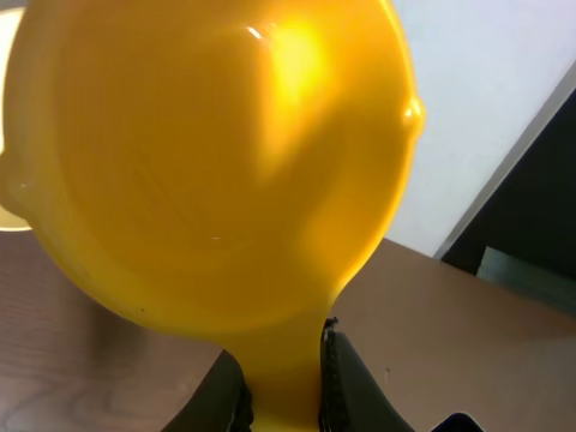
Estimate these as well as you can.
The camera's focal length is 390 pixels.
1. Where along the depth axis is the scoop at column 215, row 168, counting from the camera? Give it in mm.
84
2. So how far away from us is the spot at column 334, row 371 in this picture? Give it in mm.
72
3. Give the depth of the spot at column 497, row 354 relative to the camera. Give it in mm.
870
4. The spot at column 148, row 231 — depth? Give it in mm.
80
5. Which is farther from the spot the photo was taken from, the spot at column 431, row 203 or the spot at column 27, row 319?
spot at column 431, row 203
